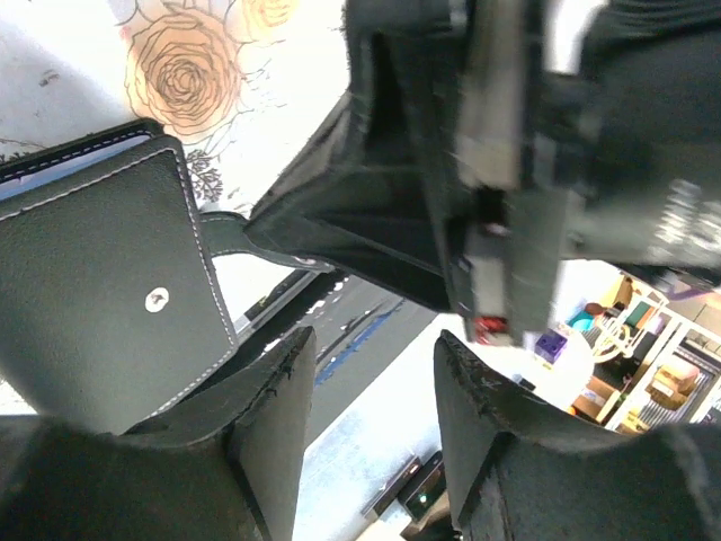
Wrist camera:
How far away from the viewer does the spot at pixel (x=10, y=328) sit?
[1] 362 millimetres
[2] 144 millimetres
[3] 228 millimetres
[2] 144 millimetres

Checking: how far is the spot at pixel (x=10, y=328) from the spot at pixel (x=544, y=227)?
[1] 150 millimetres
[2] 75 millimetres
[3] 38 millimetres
[1] 150 millimetres

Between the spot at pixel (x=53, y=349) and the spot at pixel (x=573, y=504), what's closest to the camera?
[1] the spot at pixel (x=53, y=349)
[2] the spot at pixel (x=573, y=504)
[2] the spot at pixel (x=573, y=504)

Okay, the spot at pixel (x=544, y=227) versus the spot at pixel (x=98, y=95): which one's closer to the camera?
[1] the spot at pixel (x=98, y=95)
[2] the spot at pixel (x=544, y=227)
[2] the spot at pixel (x=544, y=227)

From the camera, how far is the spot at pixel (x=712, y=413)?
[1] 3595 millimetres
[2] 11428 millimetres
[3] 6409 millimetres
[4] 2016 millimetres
[1] 3595 millimetres

